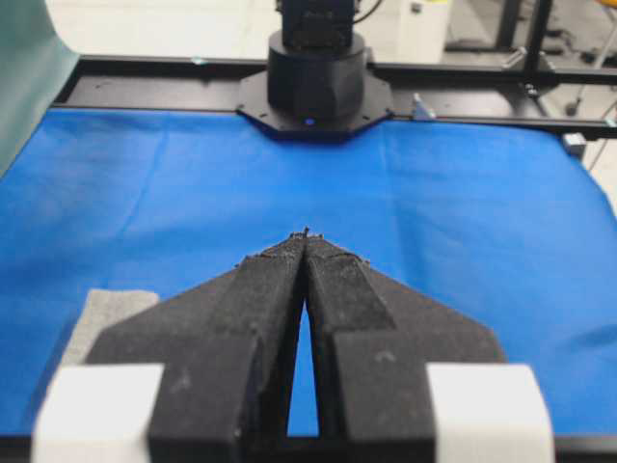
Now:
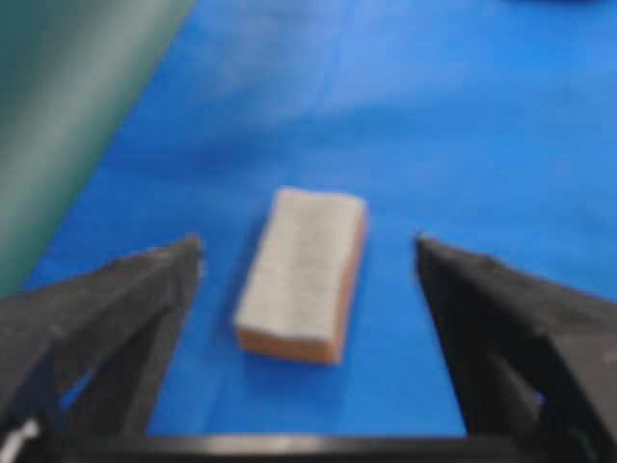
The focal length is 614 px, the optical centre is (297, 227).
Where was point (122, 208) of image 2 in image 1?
out of view
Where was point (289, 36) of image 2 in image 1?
[107, 175]
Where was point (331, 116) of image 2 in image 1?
[139, 237]
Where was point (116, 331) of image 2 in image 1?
on the gripper
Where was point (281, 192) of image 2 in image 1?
[90, 292]
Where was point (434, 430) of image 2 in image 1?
out of view
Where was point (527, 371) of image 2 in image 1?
on the gripper
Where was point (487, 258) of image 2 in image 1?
moved
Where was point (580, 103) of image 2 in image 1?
[331, 225]
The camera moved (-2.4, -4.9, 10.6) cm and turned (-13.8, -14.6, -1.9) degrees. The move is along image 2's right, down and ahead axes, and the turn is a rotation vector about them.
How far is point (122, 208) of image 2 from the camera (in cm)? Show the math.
Same point in image 1: out of view, so can't triangulate
Estimated depth ~ 43.9 cm
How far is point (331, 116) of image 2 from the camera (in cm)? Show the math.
Same point in image 1: (139, 237)
Lens distortion: small
Corrected for the turn = (139, 237) rotated by (13.8, 14.6, 1.9) degrees = (300, 85)
Disparity in x = 300 - 331 = -31 px
Pixels from centre = 300 - 297 = 3 px
Depth = (focal length * move right - pixels from centre * move ahead) / disparity = (614 * (-2.4) - 3 * 10.6) / (-31) = (-1473.6 - 31.8) / (-31) = -1505.4 / (-31) = 48.6 cm
